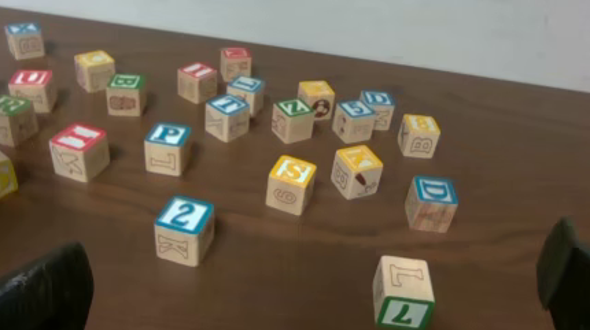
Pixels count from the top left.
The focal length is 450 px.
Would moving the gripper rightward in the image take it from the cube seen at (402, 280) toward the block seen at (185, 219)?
No.
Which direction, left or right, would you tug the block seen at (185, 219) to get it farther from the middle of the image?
Left.
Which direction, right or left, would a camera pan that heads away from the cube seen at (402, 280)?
Left.
